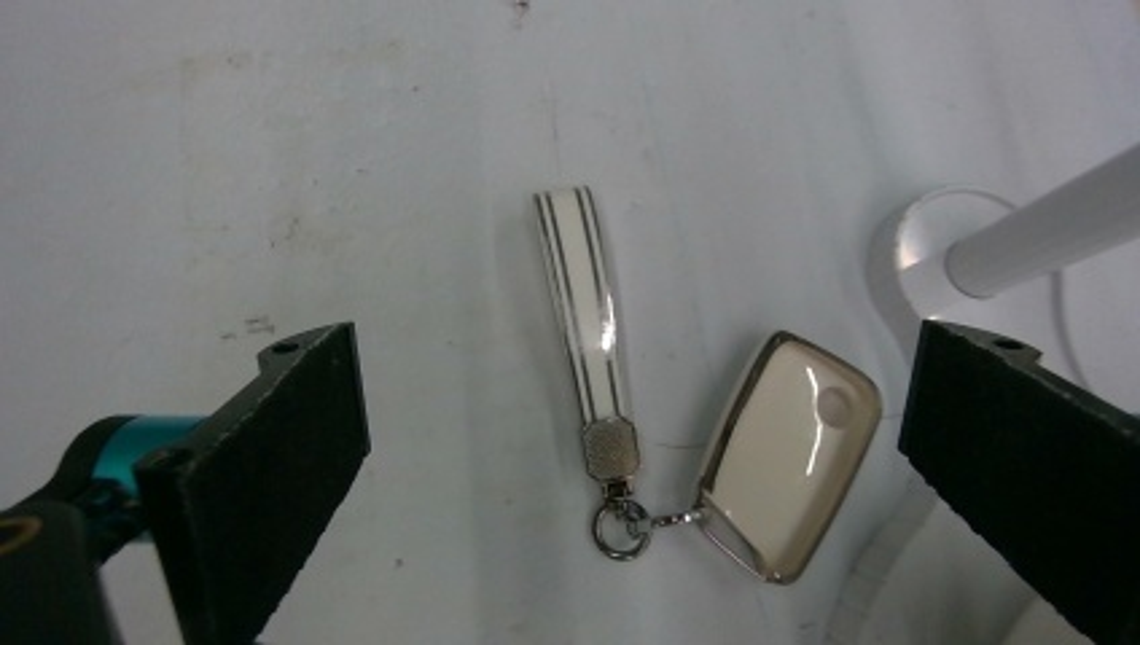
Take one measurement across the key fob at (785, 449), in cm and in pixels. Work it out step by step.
True span ≈ 6.6 cm
Edges: (725, 552), (839, 357)
Span in pixels = √((839 - 725)² + (552 - 357)²) = 226 px
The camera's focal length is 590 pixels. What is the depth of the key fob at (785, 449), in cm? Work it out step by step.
Depth = focal length · true span / span in pixels = 590 · 6.6 / 226 = 17.2 cm
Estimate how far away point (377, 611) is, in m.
0.160
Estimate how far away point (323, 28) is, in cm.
20.5
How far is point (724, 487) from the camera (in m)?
0.167
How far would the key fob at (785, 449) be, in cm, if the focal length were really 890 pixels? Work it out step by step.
Depth = focal length · true span / span in pixels = 890 · 6.6 / 226 = 26.0 cm
